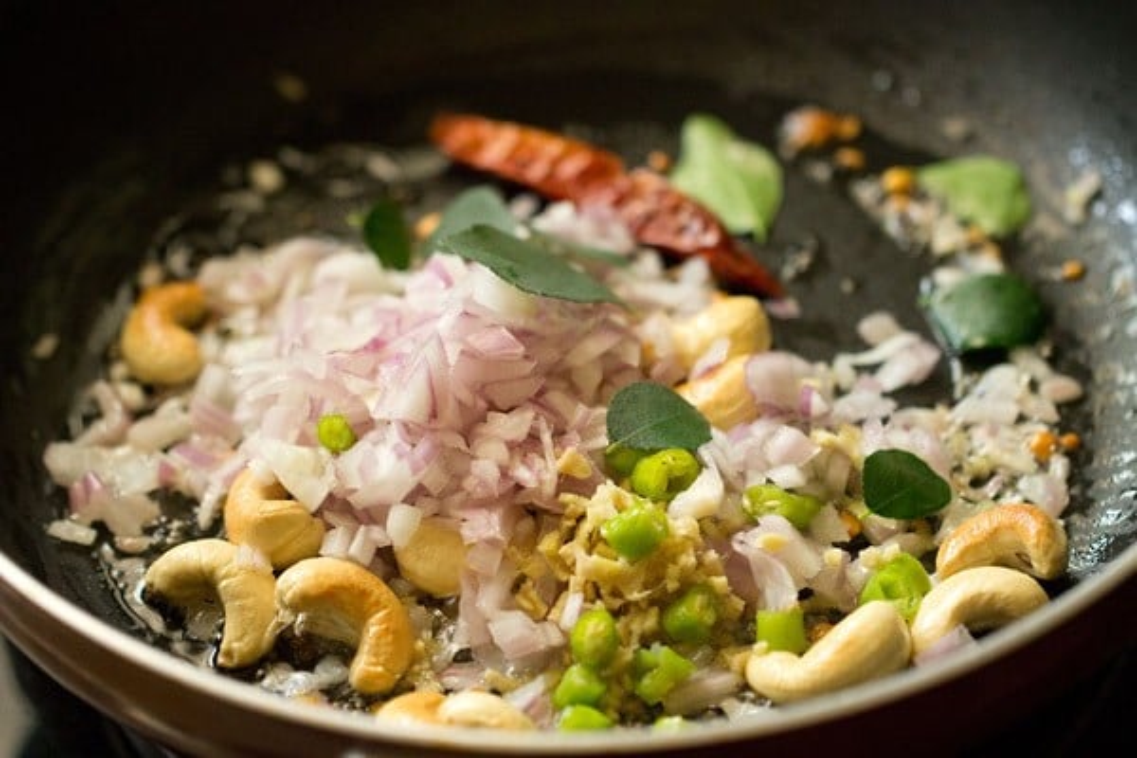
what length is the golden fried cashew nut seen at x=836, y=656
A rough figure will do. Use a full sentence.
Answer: Measured end to end, the golden fried cashew nut seen at x=836, y=656 is approximately 1 in.
